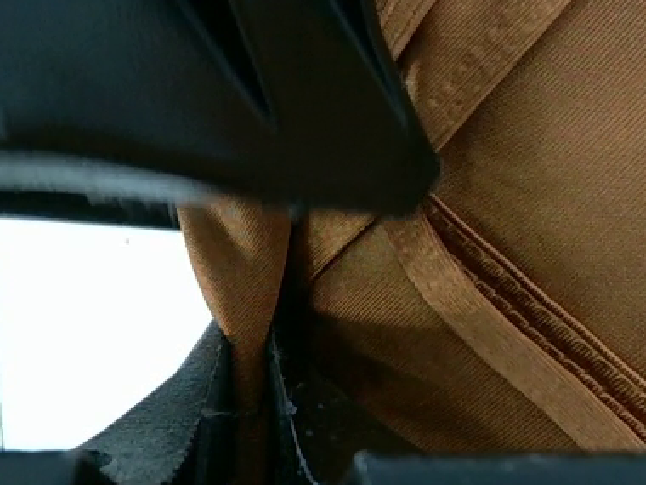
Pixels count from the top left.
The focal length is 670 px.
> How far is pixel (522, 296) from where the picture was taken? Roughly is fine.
Around 11 cm.
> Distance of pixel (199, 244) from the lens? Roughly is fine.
Around 13 cm.
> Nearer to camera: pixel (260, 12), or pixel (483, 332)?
Pixel (260, 12).
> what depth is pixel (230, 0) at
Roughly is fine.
Around 8 cm.
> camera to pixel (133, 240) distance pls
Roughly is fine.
Around 19 cm.
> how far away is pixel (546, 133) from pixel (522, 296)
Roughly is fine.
Around 3 cm.
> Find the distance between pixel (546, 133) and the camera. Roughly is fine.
Around 11 cm.
